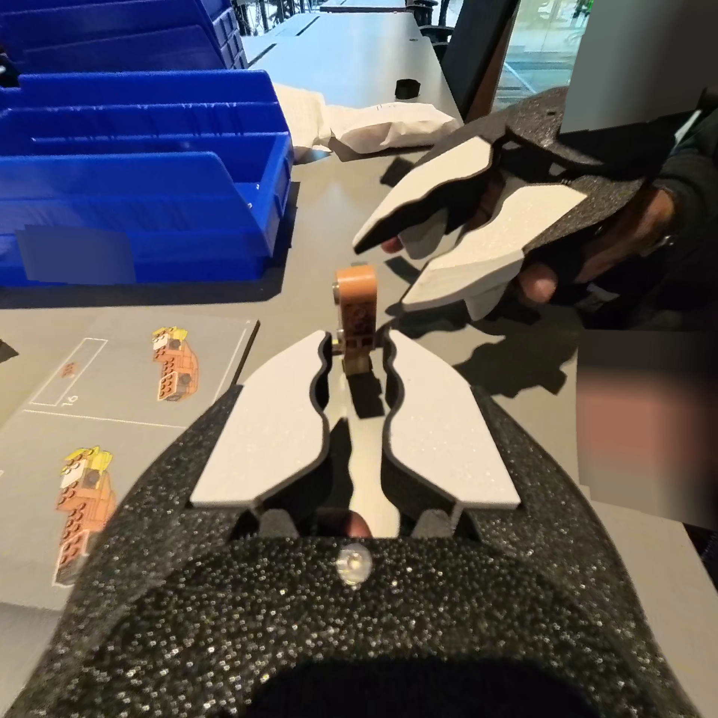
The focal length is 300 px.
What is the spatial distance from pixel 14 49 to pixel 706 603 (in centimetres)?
86.4

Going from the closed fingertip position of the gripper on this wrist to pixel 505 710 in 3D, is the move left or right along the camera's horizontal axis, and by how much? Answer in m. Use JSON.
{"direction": "right", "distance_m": 0.018}

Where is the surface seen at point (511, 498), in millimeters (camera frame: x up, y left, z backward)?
(-29, -32, -63)

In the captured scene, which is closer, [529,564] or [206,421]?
[529,564]

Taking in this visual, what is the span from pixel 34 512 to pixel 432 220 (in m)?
0.268

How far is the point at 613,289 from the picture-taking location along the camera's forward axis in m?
0.212

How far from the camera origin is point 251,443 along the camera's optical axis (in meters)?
0.074

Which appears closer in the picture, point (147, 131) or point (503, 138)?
point (503, 138)

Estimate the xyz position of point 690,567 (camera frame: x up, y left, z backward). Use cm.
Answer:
(-9.8, -15.6, -14.1)

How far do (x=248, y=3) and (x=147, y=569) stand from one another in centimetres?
593.6

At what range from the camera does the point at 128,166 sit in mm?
181

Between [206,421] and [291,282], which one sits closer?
[206,421]

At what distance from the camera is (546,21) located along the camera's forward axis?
346.6cm

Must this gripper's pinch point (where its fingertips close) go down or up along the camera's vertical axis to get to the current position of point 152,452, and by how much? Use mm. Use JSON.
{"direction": "down", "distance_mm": 64}

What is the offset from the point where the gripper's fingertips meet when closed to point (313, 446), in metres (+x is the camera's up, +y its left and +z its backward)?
(-0.032, 0.010, 0.069)

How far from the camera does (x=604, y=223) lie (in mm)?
130

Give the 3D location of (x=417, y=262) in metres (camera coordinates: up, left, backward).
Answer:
(0.091, -0.055, -0.282)

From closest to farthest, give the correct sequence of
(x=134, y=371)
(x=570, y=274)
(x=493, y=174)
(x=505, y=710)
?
(x=505, y=710)
(x=570, y=274)
(x=493, y=174)
(x=134, y=371)

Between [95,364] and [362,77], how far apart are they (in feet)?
3.161

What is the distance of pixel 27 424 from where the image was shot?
7.17 inches

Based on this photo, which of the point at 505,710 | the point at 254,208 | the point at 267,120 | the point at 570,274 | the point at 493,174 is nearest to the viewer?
the point at 505,710

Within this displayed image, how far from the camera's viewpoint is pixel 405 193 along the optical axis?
163 millimetres

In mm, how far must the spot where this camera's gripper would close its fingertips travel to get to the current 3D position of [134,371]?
165

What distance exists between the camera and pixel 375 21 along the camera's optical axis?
1584mm

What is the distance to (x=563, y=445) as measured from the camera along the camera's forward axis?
17.7cm

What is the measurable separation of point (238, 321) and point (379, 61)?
1.137 metres

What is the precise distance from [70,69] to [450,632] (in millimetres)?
737
